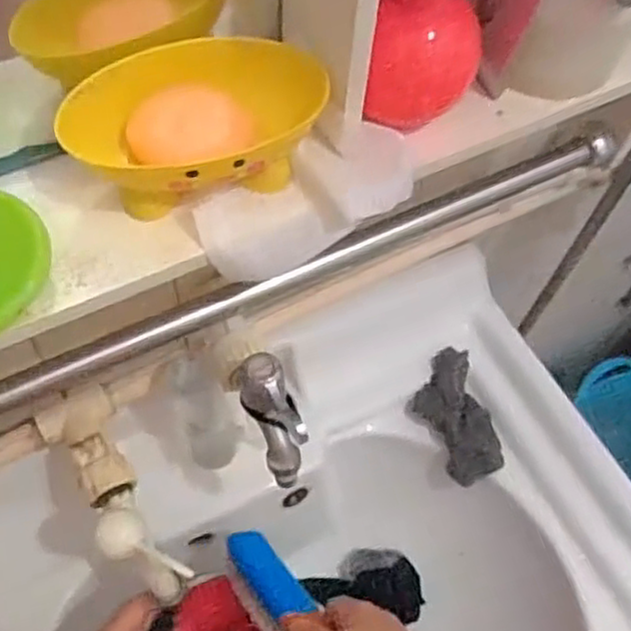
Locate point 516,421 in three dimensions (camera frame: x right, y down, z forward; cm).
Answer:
(18.4, 9.7, 66.9)

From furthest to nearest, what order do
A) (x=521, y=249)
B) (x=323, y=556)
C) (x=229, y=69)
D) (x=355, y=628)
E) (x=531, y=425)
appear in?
(x=521, y=249) > (x=323, y=556) > (x=531, y=425) > (x=355, y=628) > (x=229, y=69)

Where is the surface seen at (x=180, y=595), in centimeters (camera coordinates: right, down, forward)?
(-9.3, 19.3, 48.8)

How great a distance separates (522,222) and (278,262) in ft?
1.907

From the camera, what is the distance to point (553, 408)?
0.664 m

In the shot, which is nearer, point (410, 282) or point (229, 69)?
point (229, 69)

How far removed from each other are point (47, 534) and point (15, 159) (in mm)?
352

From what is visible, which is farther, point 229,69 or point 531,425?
point 531,425

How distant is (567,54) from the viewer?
38.8 cm

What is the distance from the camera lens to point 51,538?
57.8 cm

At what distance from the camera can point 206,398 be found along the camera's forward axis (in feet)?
1.697

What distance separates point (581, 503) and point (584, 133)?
12.67 inches

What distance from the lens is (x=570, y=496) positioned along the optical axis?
637 millimetres

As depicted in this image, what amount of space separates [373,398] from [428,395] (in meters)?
0.052

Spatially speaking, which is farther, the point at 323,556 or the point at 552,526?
the point at 323,556

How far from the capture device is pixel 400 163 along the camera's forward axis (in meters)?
0.354

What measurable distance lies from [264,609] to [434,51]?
39.6 cm

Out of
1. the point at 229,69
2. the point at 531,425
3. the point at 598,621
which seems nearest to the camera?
the point at 229,69

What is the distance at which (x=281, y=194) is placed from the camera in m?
0.356

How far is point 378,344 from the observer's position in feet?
2.226

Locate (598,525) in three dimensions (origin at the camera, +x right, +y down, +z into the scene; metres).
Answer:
(0.238, 0.178, 0.623)

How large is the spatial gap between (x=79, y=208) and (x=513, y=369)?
18.27 inches

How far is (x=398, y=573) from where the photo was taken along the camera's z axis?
0.675 meters
